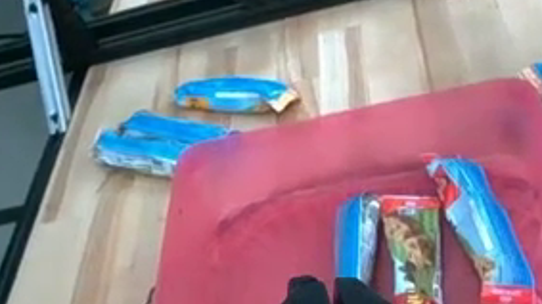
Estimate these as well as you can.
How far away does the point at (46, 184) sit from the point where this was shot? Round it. I'd say 24 in.
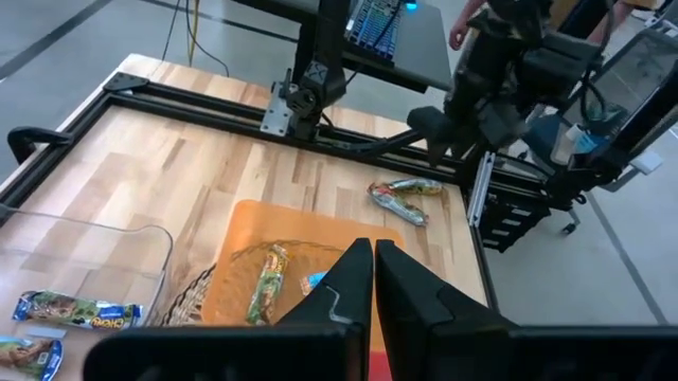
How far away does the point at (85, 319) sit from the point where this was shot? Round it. I'd say 15 in.
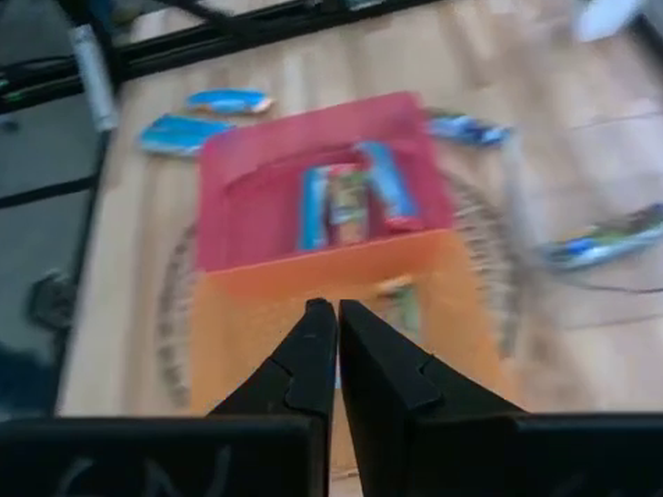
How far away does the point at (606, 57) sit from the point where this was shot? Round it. I'd say 23 in.
